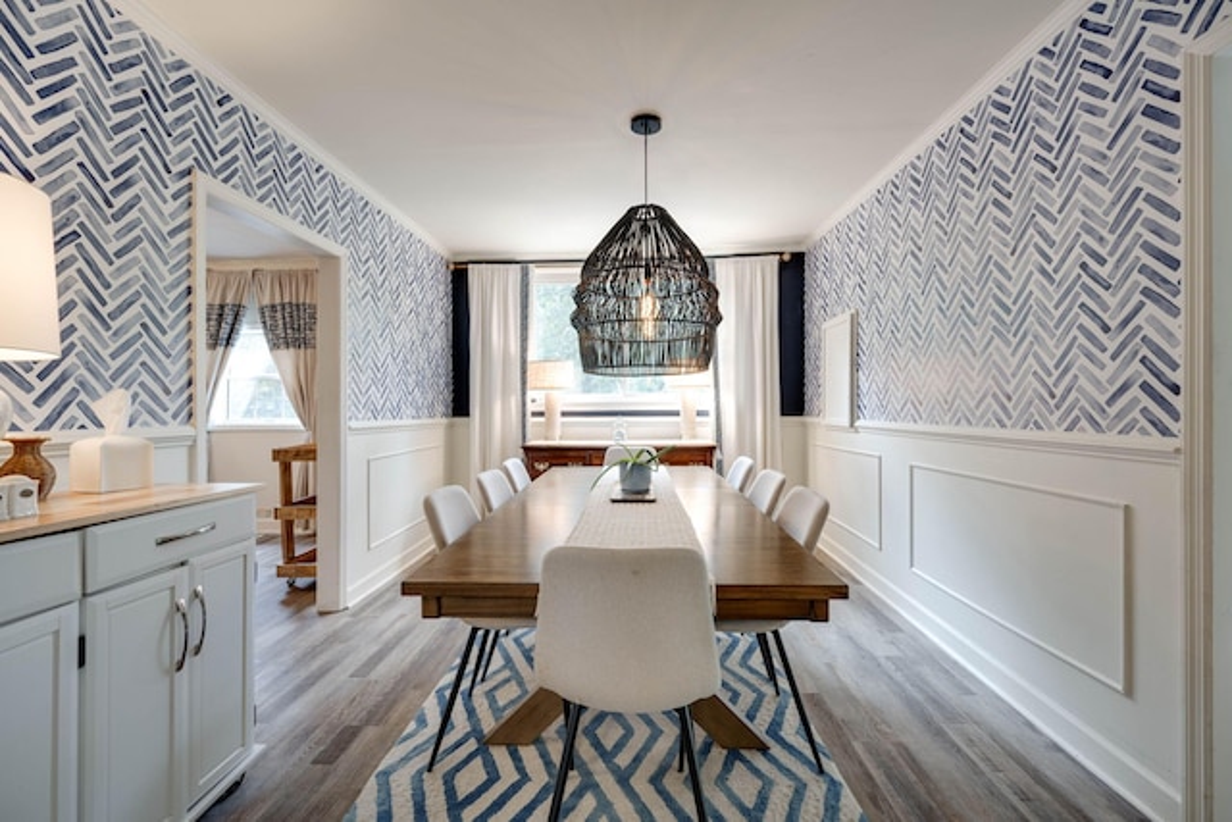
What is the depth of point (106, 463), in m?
1.590
